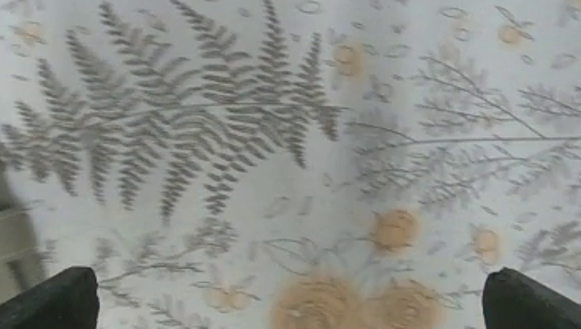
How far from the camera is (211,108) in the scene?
311 mm

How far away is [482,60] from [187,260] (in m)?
0.164

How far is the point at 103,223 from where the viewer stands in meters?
0.306

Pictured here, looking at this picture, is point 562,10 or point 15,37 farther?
point 562,10

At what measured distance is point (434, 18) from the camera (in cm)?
32.0

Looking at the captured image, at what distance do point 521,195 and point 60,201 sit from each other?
0.212m

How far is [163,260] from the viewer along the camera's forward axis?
30.8 centimetres

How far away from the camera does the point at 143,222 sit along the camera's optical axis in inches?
12.12

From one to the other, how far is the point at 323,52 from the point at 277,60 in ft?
0.070

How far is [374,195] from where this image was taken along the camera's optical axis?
0.317 metres

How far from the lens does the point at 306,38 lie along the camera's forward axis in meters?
0.315

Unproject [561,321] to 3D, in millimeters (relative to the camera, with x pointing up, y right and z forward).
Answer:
(-25, 43, 108)

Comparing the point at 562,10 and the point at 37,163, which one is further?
the point at 562,10

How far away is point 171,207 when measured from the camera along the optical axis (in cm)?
30.9

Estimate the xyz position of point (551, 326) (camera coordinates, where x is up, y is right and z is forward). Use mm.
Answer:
(-27, 43, 111)

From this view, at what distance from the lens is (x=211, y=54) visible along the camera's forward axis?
0.311 metres

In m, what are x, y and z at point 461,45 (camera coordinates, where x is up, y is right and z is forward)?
(0.055, 0.079, 0.321)

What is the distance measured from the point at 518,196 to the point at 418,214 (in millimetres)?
49

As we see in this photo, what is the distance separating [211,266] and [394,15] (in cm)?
14.3

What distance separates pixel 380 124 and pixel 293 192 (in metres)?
0.051
